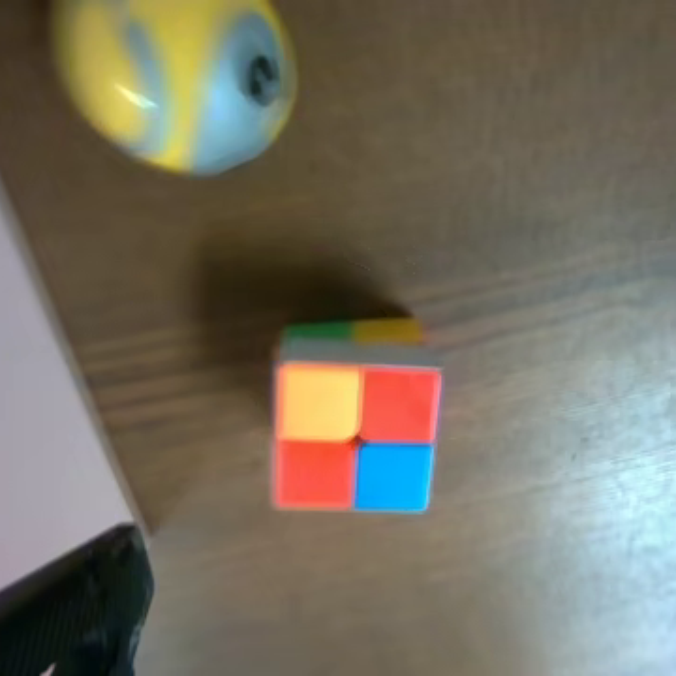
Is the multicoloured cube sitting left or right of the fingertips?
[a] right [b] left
b

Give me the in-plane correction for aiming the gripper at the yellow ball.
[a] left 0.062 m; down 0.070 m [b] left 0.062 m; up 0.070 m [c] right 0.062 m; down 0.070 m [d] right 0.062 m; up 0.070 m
b

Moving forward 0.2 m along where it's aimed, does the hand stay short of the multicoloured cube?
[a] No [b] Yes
a

